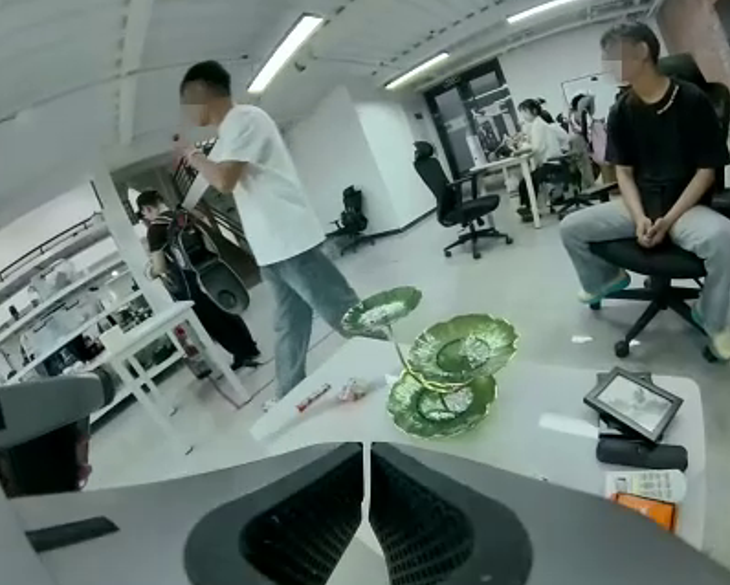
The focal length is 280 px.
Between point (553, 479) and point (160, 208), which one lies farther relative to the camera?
point (160, 208)

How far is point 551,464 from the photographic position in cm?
35.5

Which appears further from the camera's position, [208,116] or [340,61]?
[340,61]

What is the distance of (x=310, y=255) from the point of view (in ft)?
3.709

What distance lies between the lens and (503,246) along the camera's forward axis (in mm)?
2428

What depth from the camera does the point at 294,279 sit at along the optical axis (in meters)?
1.150

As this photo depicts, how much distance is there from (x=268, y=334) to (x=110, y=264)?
2102 mm

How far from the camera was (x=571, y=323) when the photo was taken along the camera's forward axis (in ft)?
3.902

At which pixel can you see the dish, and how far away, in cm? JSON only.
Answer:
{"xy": [446, 351], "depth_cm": 50.9}

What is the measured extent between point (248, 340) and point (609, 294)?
8.045 ft

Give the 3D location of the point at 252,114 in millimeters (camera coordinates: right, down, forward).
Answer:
(-420, -667, 905)

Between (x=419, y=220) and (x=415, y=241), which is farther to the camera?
(x=419, y=220)

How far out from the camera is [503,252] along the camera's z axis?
2316mm

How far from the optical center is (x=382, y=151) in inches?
177.14

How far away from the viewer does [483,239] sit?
283.3cm

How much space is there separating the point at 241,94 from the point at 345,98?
5.669 feet

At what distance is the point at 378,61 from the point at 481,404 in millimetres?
5146

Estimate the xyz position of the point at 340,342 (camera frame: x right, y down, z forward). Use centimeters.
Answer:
(-18.1, 36.0, 199.0)
